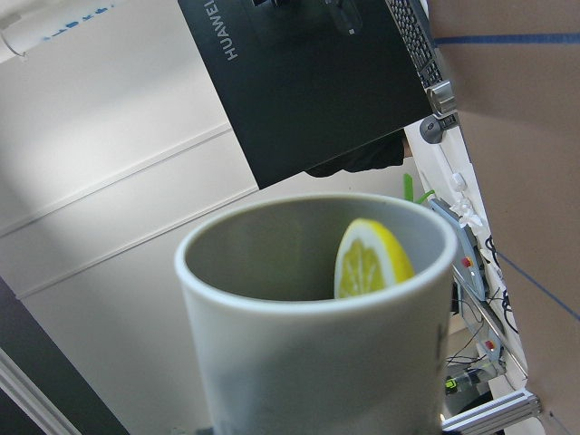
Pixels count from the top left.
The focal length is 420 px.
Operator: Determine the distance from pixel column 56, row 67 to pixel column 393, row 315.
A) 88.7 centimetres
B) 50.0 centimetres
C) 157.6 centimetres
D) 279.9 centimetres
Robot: D
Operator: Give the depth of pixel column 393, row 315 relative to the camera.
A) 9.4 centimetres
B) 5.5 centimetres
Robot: A
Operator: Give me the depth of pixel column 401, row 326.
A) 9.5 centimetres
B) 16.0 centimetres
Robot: A
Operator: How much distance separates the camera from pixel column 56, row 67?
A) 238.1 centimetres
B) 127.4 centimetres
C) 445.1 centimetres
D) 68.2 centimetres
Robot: A
